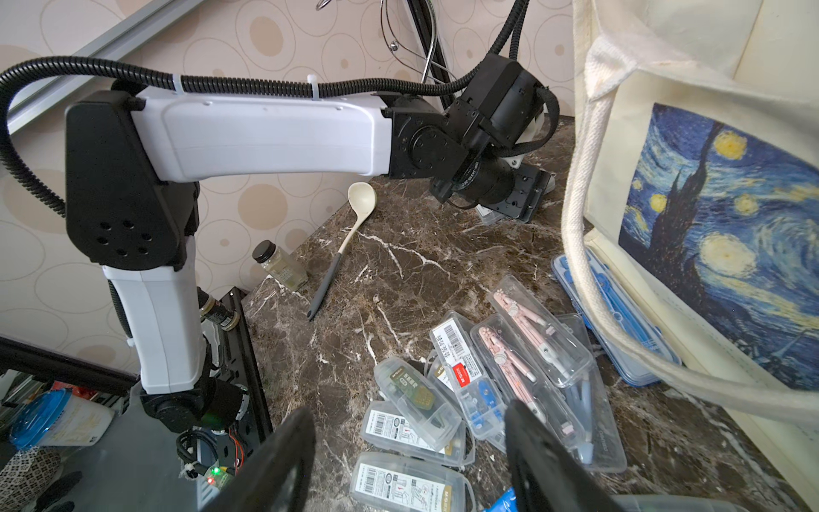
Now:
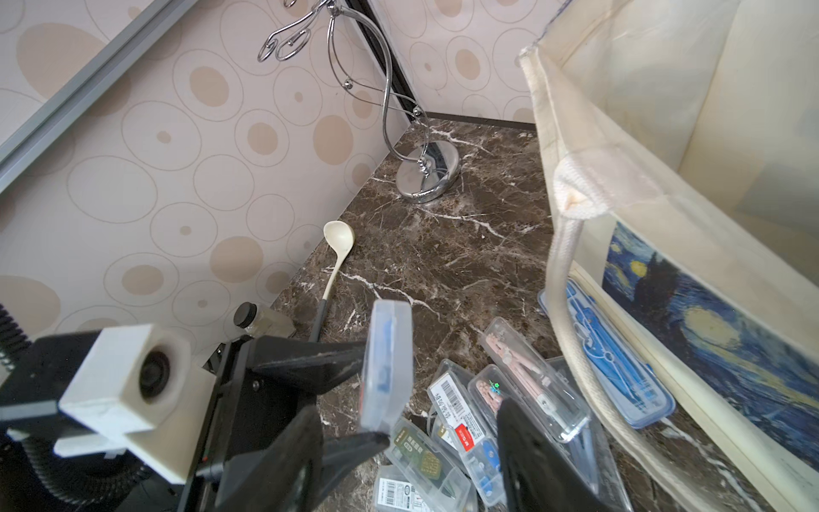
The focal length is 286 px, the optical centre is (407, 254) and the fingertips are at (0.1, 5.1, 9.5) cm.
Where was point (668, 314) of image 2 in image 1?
[683, 251]
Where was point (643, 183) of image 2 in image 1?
[671, 53]
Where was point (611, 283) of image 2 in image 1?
[628, 232]
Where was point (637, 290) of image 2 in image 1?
[654, 231]
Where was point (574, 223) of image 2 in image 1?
[601, 105]
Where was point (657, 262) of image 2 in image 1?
[678, 189]
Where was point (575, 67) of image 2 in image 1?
out of view
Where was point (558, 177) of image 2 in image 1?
[591, 56]
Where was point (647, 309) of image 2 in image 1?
[662, 253]
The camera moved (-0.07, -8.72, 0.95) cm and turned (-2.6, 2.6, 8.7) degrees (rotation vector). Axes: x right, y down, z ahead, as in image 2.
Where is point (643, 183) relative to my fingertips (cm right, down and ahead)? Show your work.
Match in image 1: (671, 53)
Lens distortion: small
Corrected for the turn = (671, 53) rotated by (2.6, -2.6, -8.7) degrees = (623, 4)
Parallax in y = 4 - 183 = -179 px
Pixels from centre = 4 - 254 = -250 px
Depth = (focal length · move down - pixels from centre · move ahead) / parallax = (286 · (-8.72) - (-250) · 0.95) / (-179) = (-2493.92 - (-237.5)) / (-179) = -2256.42 / (-179) = 12.6 cm
Right of the camera ≈ 10.4 cm
Down from the camera ≈ -2.9 cm
Offset = (right, down, depth) - fingertips = (10.4, -2.9, 12.6) - (0.1, 5.1, 9.5) = (10.3, -8.0, 3.1) cm
If I closed now, would that point be between the fingertips? no
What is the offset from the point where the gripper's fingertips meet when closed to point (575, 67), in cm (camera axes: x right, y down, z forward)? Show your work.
Match in image 1: out of view, so can't triangulate
Depth by eye ≈ 18.8 cm
Right of the camera ≈ 11.0 cm
Down from the camera ≈ -11.5 cm
Offset = (right, down, depth) - fingertips = (11.0, -11.5, 18.8) - (0.1, 5.1, 9.5) = (10.9, -16.6, 9.3) cm
If I closed now, would that point be between the fingertips? no
